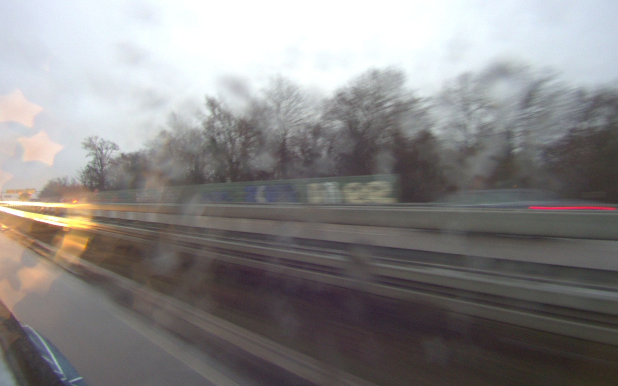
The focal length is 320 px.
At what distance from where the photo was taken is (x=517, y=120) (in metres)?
21.3

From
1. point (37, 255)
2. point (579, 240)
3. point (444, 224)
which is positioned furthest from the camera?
point (37, 255)

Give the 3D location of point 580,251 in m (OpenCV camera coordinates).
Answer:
(1.99, 0.42, 2.32)

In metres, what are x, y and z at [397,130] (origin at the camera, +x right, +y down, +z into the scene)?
(6.89, -4.45, 23.81)

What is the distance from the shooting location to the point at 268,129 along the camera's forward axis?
3545cm

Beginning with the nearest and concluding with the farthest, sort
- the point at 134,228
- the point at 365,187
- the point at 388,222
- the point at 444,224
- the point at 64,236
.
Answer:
1. the point at 444,224
2. the point at 388,222
3. the point at 134,228
4. the point at 64,236
5. the point at 365,187

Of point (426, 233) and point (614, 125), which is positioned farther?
point (614, 125)

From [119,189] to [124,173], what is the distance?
593cm

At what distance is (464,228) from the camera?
272 centimetres

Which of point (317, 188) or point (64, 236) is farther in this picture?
point (317, 188)

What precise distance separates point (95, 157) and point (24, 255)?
246ft

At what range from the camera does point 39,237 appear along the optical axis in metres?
11.5

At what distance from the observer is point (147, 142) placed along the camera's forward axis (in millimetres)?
49967

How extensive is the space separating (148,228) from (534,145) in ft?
88.6

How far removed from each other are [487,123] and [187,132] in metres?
35.7

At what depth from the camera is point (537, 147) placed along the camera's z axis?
2347cm

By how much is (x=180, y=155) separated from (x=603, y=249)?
43019 millimetres

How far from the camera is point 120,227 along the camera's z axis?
7.53 m

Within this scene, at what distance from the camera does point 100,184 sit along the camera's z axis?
74.0 meters

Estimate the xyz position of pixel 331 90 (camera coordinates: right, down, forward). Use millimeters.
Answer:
(162, -583, 1893)

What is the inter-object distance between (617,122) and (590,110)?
6.25ft

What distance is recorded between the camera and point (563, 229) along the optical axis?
2296 millimetres

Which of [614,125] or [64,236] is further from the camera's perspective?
[614,125]
